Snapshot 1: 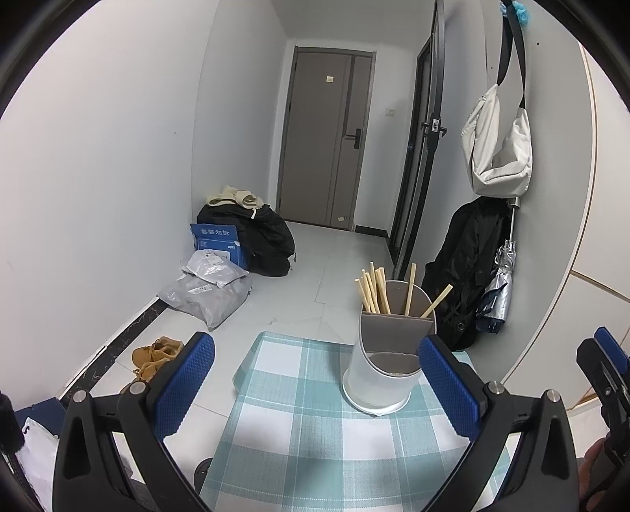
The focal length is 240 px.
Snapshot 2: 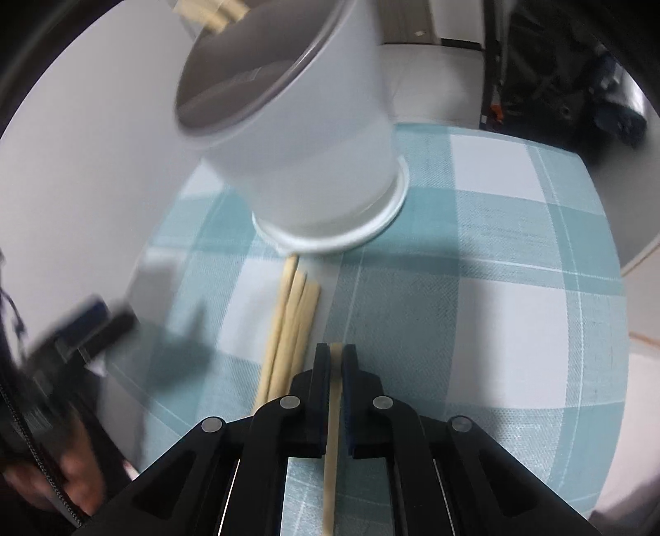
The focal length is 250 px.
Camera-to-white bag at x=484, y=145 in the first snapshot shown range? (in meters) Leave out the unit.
0.41
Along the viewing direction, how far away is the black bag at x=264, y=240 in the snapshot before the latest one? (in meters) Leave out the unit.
1.33
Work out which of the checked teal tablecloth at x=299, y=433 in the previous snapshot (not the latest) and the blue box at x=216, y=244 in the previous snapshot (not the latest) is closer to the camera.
checked teal tablecloth
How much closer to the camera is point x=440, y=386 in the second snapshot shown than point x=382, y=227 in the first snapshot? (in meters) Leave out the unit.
2.40
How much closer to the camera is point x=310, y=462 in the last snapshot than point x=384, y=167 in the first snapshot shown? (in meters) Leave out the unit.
2.11
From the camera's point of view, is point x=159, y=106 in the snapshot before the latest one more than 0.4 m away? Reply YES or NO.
YES.
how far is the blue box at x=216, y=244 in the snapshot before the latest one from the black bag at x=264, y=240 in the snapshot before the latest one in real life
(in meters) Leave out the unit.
0.27
